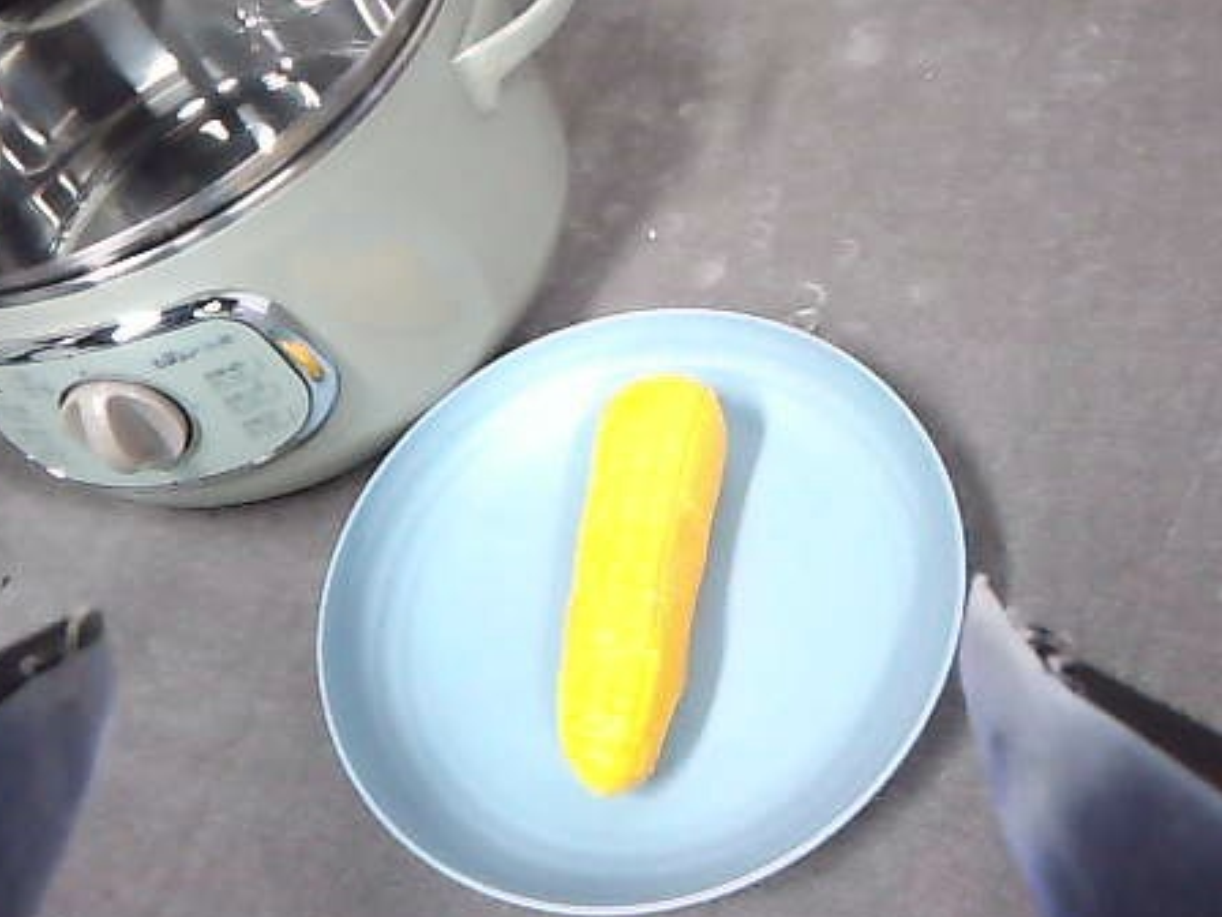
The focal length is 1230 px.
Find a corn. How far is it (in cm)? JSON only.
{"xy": [642, 571], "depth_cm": 34.9}
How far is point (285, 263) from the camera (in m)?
0.367
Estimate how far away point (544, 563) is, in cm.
40.2
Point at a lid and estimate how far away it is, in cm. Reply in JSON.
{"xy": [203, 31], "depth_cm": 51.8}
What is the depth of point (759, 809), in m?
0.333
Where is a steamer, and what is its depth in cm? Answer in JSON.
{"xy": [445, 216], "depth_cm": 39.8}
